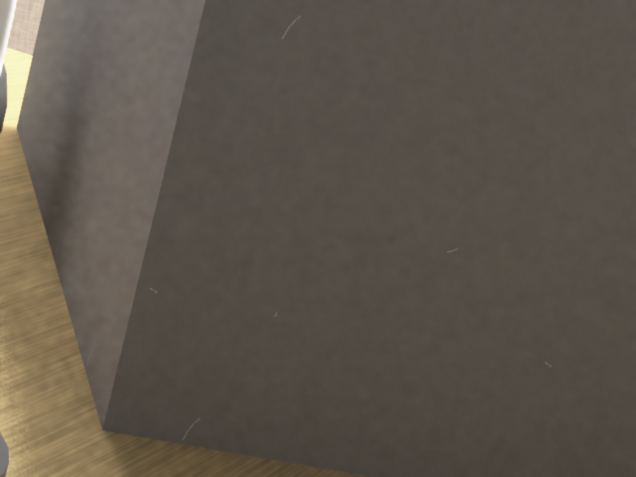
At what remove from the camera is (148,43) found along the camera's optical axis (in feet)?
1.886

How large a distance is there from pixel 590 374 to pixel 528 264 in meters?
0.032

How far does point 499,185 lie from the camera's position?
0.536 m

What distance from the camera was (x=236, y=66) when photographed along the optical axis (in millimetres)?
517

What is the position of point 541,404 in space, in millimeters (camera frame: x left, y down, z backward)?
(-52, 39, -553)

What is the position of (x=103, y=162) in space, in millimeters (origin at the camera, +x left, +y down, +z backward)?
(55, -20, -608)

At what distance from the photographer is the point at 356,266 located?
53.5 centimetres

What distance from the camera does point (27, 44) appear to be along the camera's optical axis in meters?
3.010

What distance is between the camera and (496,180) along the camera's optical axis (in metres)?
0.535

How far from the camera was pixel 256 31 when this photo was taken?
51.5 centimetres

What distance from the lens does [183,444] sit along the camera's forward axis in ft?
1.767

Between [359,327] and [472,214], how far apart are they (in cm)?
3.7

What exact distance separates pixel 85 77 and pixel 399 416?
6.86 inches

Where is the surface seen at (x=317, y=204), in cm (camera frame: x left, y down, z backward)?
(0.0, -0.8, -52.9)

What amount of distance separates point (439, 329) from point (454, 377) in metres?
0.012

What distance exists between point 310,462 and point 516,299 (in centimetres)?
6.1

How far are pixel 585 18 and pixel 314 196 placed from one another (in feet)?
0.238

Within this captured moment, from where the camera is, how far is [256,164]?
0.524 metres
